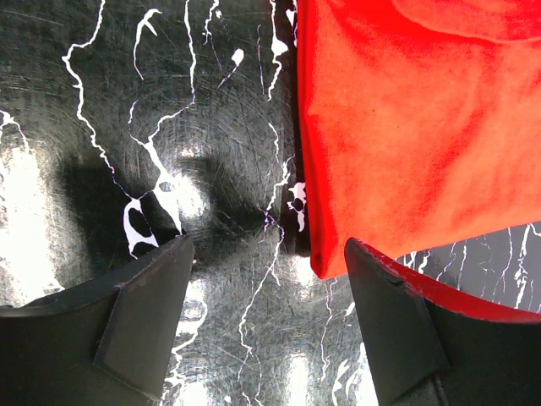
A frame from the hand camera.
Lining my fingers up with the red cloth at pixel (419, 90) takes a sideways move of 8.3cm right.
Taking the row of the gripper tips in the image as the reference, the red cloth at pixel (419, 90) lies above it.
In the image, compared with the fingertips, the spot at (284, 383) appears lower.
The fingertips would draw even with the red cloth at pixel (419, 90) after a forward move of 8.3cm.
